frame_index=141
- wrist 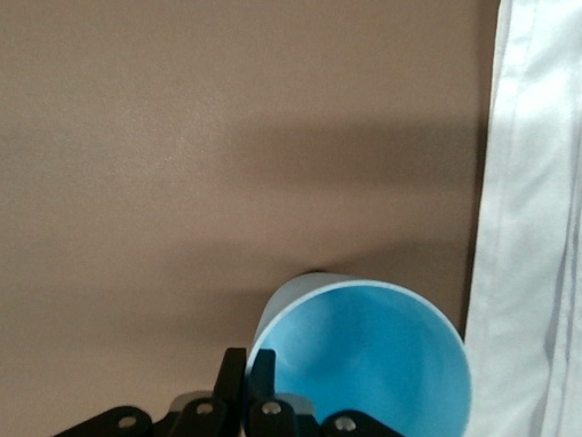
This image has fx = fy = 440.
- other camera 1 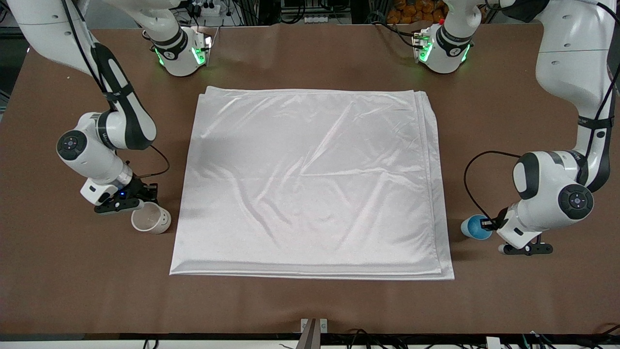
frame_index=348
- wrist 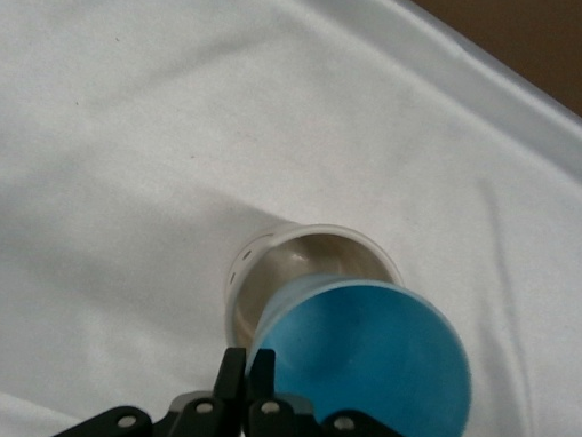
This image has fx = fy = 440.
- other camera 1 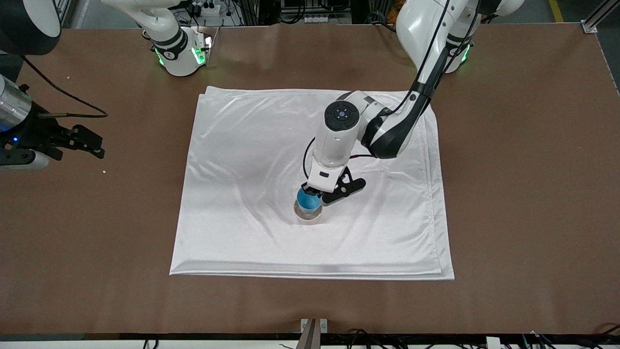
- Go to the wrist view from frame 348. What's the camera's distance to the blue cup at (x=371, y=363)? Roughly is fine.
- 22 cm.
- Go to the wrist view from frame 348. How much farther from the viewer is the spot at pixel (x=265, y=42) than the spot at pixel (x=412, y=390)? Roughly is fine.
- 11 cm.
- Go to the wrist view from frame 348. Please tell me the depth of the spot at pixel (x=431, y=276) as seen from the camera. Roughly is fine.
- 33 cm.
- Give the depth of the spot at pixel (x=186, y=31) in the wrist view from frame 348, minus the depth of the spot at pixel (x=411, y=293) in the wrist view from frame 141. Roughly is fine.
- 12 cm.
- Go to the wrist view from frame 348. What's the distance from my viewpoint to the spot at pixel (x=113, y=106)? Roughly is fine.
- 28 cm.
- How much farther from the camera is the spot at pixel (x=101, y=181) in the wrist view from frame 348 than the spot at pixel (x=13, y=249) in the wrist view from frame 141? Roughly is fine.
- 5 cm.
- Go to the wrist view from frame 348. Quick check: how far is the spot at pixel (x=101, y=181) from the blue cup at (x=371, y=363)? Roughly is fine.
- 19 cm.
